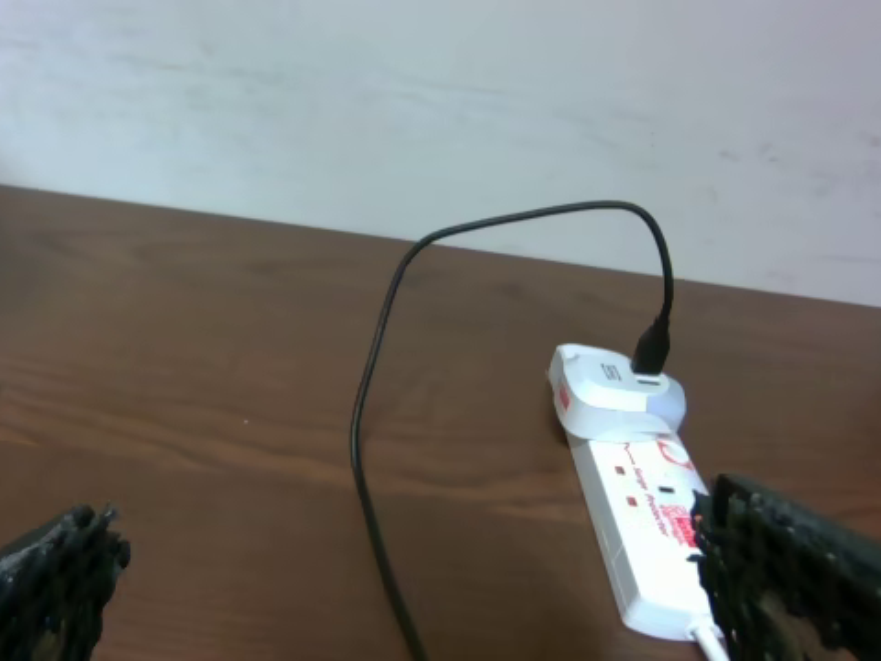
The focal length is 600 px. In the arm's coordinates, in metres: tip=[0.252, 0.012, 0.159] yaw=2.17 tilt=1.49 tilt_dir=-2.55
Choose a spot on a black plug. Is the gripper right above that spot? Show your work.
Black plug: pixel (650, 357)
Where the gripper would land: below the picture
Error right in the picture ≈ 0.164 m
Error up in the picture ≈ 0.227 m
Picture right, in the arm's axes = (cos(yaw), sin(yaw)) = (cos(2.17), sin(2.17)) = (-0.564, 0.826)
Picture up, in the arm's axes = (-sin(yaw), cos(yaw)) = (-0.826, -0.564)
Move = error right × picture right + error up × picture up = 0.164 × (-0.564, 0.826) + 0.227 × (-0.826, -0.564) = (-0.280, 0.007) m
Target = tip + move = (0.252, 0.012) + (-0.280, 0.007) = (-0.028, 0.019) m
Length of the move = √((-0.280)² + 0.007²) = 0.280 m
Lined up (within 0.02 m)? 0.280 ≥ 0.02, so no
